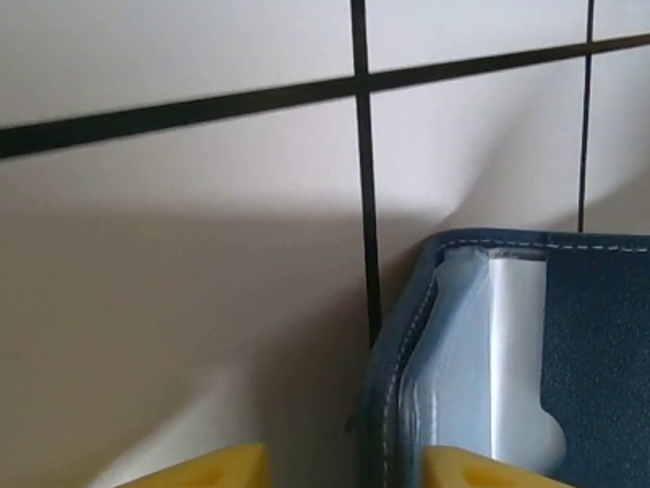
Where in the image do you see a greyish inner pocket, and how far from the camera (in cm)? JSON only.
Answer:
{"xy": [493, 368], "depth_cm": 14.6}

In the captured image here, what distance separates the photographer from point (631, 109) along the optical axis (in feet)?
0.71

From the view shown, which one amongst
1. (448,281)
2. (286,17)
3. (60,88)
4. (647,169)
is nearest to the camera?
(60,88)

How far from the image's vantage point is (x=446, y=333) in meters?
0.11

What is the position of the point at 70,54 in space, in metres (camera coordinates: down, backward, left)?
(-0.024, -0.082, 0.033)

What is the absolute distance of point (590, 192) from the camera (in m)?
0.20

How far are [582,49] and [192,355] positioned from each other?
0.477ft

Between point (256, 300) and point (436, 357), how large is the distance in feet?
0.11

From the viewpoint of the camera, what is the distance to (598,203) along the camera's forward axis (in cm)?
21.1

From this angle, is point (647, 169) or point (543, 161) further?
point (647, 169)

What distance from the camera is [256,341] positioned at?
11.4 centimetres

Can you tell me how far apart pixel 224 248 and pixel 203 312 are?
1.1 centimetres

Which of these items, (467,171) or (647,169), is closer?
(467,171)

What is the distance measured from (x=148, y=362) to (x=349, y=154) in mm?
53

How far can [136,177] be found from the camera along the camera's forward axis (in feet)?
0.30

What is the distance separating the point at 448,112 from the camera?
14.2 cm

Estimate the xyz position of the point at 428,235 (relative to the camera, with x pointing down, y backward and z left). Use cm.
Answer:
(-0.2, -14.5, -2.4)

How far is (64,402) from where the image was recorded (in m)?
0.09
